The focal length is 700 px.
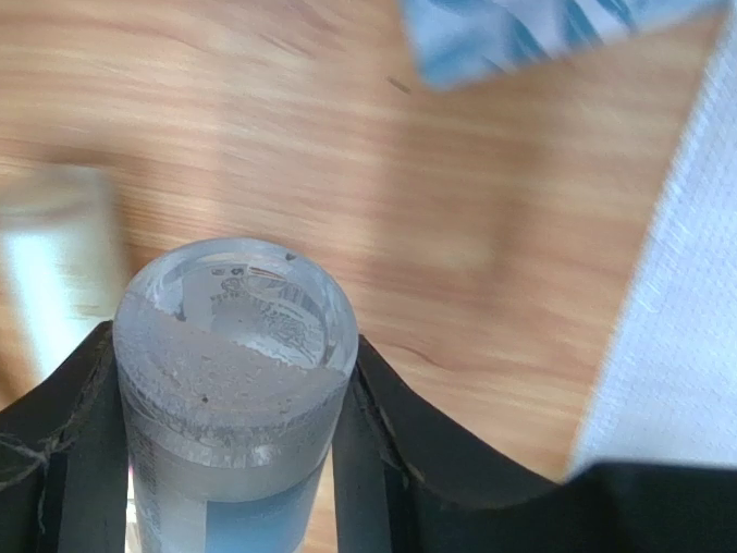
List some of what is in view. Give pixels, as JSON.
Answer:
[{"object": "clear tube", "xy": [237, 315]}]

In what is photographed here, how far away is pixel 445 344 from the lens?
25.3 cm

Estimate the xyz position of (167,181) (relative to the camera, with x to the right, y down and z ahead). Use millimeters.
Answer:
(-71, -34, 240)

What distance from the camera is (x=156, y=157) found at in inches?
9.31

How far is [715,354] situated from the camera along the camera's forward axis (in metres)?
0.237

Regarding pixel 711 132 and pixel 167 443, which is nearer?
pixel 167 443

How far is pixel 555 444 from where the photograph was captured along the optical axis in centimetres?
26.6

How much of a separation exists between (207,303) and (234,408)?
0.023 m

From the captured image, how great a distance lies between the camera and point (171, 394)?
0.105 m

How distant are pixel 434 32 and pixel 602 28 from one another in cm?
3.7

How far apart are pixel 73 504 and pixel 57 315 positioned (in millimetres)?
178

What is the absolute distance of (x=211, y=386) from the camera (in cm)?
10.6

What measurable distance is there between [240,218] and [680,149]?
0.134m

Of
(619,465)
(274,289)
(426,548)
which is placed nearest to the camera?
(619,465)

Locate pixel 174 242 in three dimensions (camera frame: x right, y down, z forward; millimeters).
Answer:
(-72, -13, 253)

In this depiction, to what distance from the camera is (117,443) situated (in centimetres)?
9.0

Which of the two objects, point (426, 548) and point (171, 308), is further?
point (171, 308)

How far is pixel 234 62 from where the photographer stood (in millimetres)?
215
